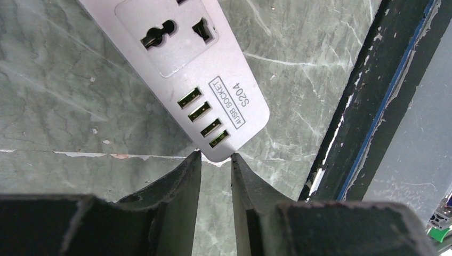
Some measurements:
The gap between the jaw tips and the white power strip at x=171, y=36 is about 3 inches.
